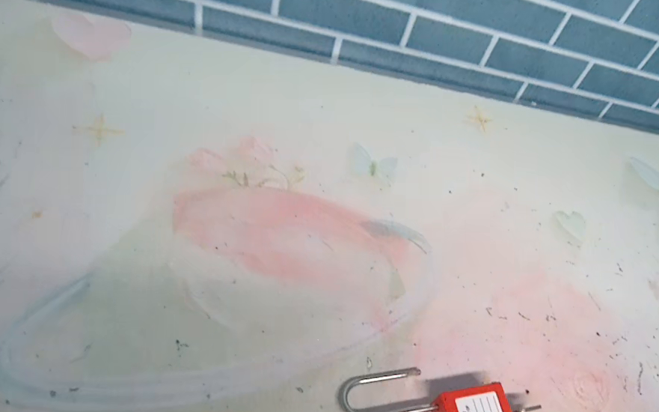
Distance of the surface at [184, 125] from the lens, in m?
approximately 0.411 m
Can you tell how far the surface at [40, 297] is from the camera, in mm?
approximately 309 mm
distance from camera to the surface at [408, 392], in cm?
approximately 31.2 cm
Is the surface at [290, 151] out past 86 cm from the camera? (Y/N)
N
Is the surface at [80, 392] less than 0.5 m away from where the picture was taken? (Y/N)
Y
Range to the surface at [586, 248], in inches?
approximately 16.9 in
